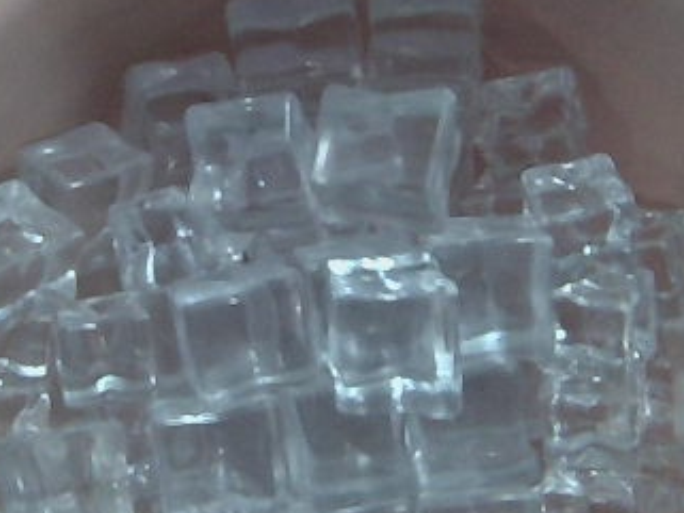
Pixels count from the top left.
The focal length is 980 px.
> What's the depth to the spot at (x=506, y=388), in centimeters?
about 20 centimeters
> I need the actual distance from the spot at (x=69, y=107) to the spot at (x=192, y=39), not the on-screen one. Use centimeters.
about 3 centimeters
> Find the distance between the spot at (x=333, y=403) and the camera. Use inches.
about 8 inches
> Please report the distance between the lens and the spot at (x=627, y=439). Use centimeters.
about 21 centimeters
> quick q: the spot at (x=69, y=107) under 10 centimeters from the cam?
nope
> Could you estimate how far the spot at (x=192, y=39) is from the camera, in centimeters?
about 19 centimeters
